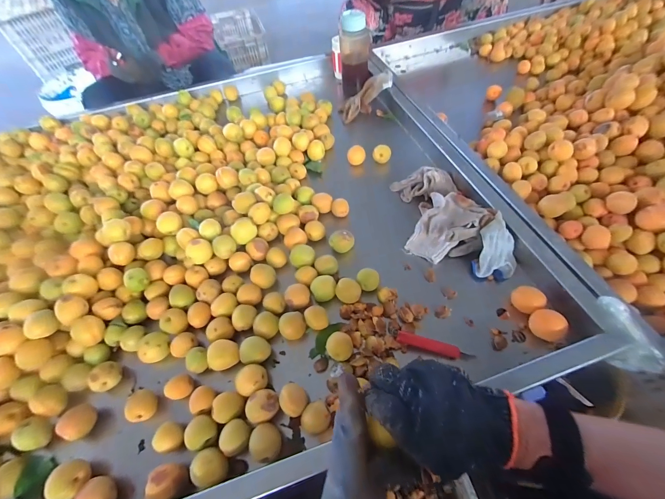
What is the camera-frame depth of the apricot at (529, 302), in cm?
47.8
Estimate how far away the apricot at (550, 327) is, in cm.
44.5
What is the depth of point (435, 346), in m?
0.439
